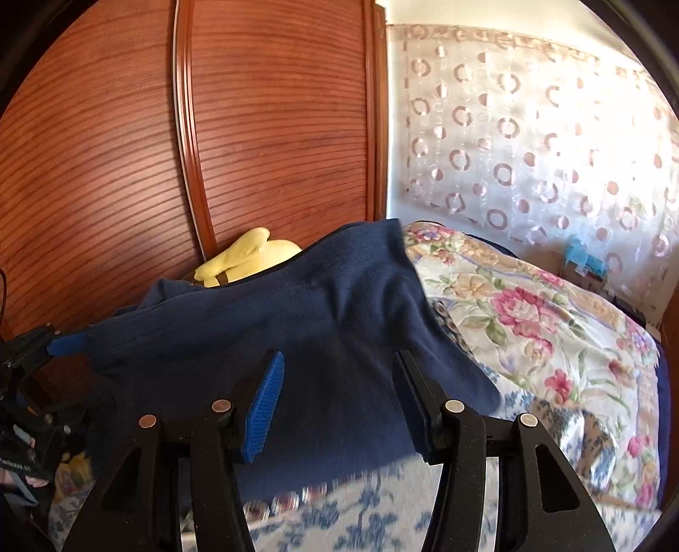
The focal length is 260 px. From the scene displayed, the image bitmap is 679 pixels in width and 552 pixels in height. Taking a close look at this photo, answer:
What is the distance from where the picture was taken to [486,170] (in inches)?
51.25

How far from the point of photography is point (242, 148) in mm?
608

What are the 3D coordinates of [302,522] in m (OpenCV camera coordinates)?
(-0.034, 0.218, 0.183)

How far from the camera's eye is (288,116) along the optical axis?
2.159ft

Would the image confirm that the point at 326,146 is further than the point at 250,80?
Yes

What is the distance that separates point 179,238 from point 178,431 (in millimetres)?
678

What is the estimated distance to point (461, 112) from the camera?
1.194 meters

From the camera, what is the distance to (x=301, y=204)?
855 millimetres

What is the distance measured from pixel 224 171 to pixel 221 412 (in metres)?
0.696

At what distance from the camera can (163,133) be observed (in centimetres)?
44.1

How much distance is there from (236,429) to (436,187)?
6.044 feet

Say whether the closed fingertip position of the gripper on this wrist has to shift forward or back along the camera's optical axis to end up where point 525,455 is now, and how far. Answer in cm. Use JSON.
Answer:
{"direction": "back", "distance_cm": 8.1}

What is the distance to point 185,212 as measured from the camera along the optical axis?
0.588 m

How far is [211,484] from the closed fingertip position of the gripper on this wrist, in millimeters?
91

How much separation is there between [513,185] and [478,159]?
0.876ft

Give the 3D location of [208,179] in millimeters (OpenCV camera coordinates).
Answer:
(-333, -294, 581)

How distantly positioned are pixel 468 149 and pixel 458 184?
247 millimetres

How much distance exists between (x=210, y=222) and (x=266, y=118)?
333mm

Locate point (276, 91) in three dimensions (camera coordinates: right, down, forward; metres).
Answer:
(-0.174, -0.577, 0.584)

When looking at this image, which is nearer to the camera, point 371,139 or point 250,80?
point 250,80

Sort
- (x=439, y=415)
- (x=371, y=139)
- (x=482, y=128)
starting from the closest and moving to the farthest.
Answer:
(x=439, y=415) < (x=371, y=139) < (x=482, y=128)

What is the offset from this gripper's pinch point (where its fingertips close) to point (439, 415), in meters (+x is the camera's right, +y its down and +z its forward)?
(0.030, 0.000, -0.058)

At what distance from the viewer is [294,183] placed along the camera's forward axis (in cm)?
79.4

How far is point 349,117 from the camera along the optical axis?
0.826 m

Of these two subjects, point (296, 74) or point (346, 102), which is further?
point (346, 102)

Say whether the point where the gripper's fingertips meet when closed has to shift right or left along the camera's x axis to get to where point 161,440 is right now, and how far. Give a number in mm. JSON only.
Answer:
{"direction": "left", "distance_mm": 53}

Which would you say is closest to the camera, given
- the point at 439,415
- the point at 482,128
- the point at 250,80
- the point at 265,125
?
the point at 439,415
